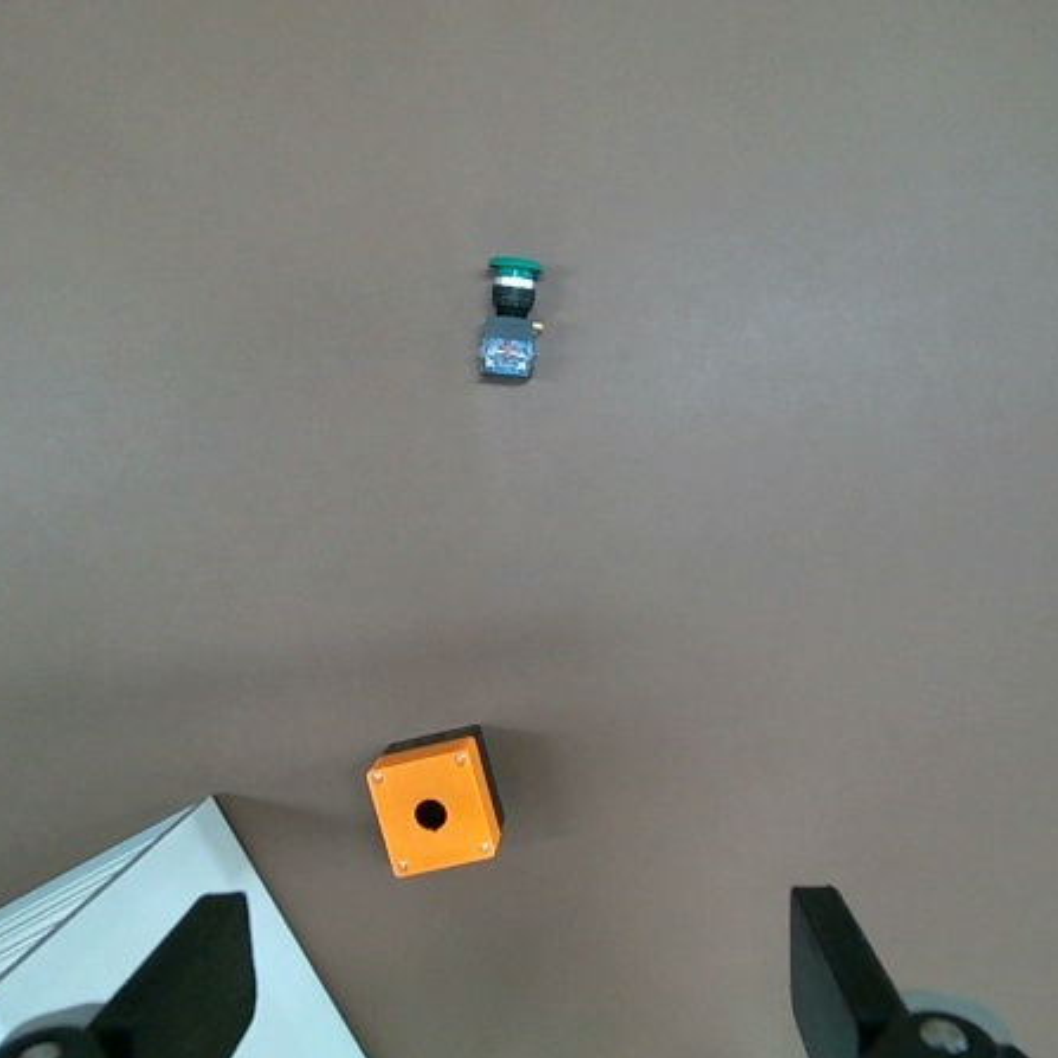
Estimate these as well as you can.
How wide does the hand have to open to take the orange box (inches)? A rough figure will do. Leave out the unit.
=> 3
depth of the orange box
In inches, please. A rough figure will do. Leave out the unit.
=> 24
